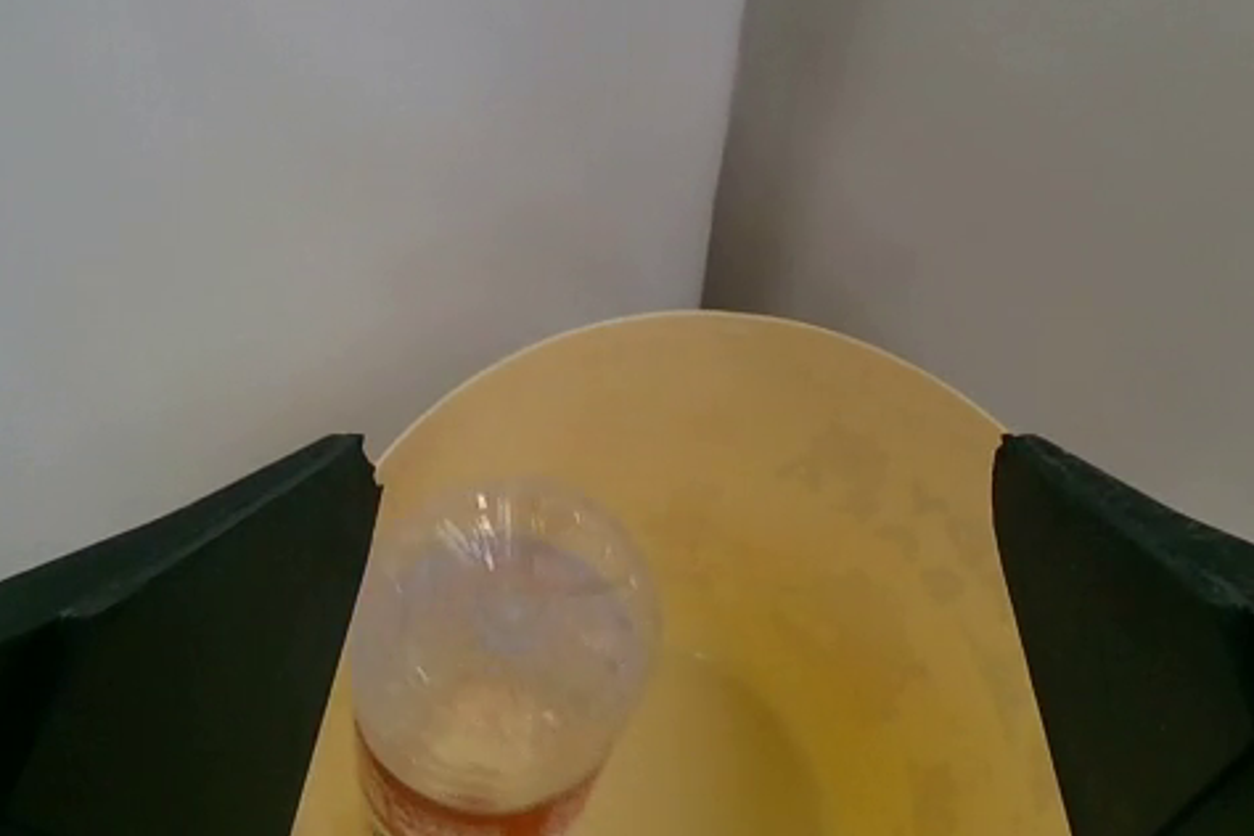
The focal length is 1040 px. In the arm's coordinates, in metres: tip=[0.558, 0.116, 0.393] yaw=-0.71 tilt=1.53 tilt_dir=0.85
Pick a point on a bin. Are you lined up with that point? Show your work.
Bin: pixel (924, 567)
Going straight down, the gripper lands at: (537, 781)
Error right in the picture ≈ 0.130 m
Error up in the picture ≈ 0.080 m
Picture right, in the arm's axes = (cos(yaw), sin(yaw)) = (cos(-0.71), sin(-0.71)) = (0.758, -0.652)
Picture up, in the arm's axes = (-sin(yaw), cos(yaw)) = (0.652, 0.758)
Move = error right · picture right + error up · picture up = 0.130 · (0.758, -0.652) + 0.080 · (0.652, 0.758) = (0.151, -0.024) m
New position = tip + move = (0.558, 0.116) + (0.151, -0.024) = (0.709, 0.092) m
Length of the move = √(0.151² + (-0.024)²) = 0.153 m
Lined up (within 0.02 m)? 0.153 ≥ 0.02, so no
